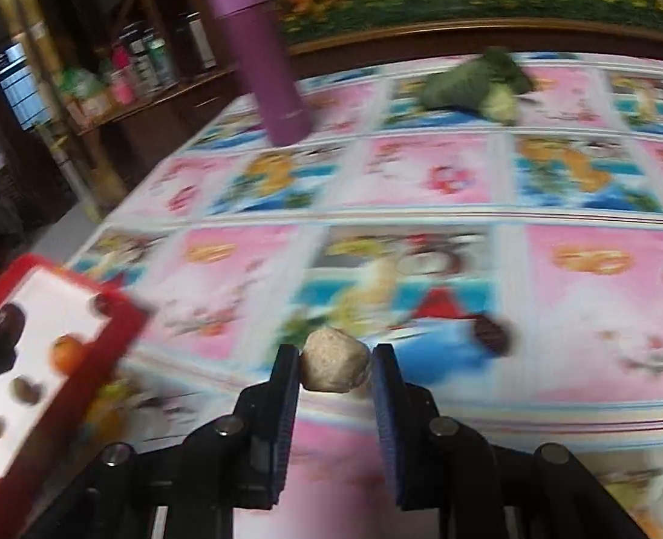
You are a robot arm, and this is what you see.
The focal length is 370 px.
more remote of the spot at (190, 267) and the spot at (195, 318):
the spot at (190, 267)
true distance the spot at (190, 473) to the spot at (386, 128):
15.4 inches
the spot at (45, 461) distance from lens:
6.7 inches
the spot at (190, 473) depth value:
2.4 inches
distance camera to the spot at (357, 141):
14.9 inches
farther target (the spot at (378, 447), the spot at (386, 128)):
the spot at (386, 128)
